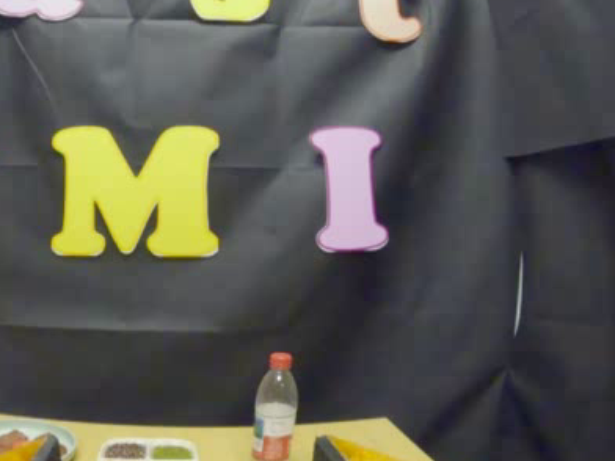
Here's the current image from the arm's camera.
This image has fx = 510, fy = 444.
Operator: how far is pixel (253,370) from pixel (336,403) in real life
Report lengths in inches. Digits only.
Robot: 8.7
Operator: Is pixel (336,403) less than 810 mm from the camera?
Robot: no
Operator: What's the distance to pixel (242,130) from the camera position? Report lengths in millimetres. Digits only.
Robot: 1073
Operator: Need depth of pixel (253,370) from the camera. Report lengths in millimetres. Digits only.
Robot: 1044
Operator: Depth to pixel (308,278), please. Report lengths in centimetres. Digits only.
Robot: 108.3
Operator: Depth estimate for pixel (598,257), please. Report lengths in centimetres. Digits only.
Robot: 88.9
